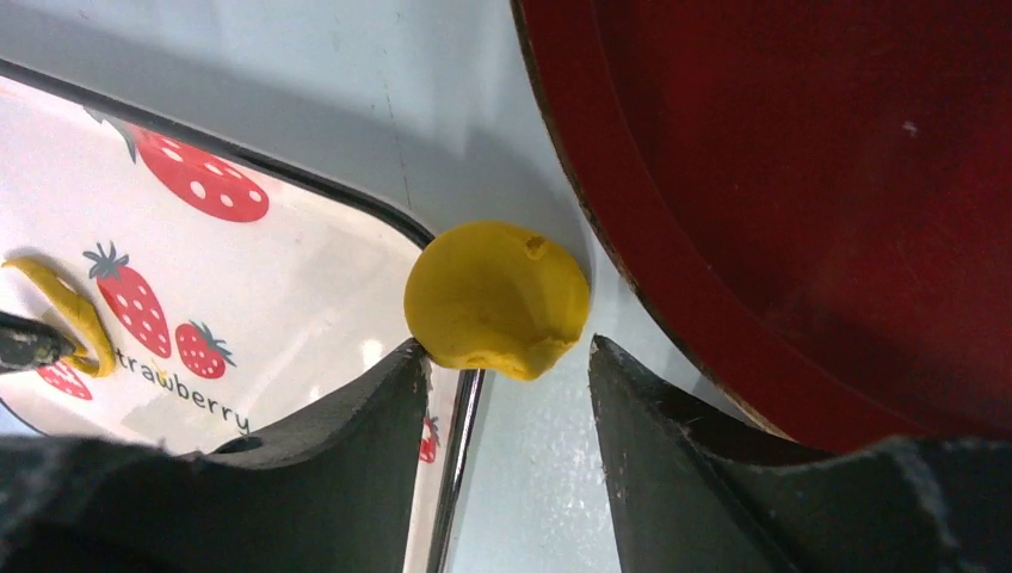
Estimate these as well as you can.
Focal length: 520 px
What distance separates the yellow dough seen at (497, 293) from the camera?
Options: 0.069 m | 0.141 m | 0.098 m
0.141 m
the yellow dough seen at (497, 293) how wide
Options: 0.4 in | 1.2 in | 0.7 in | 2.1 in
2.1 in
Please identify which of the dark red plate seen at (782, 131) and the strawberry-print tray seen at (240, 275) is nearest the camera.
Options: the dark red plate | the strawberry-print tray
the dark red plate
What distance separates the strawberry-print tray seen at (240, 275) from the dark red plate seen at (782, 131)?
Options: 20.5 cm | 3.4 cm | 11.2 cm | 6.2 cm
20.5 cm
